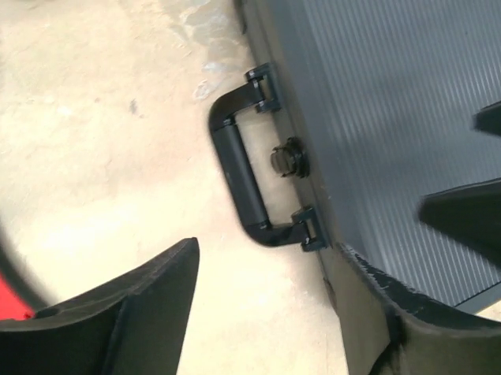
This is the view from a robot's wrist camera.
[request] does the gripper need to shift right to line up with the handle at column 0, row 298
[a] No
[b] Yes
[reply] [a] No
[request] how far away is the handle at column 0, row 298 from the camera in this shot
[a] 54.7 cm
[b] 25.2 cm
[reply] [b] 25.2 cm
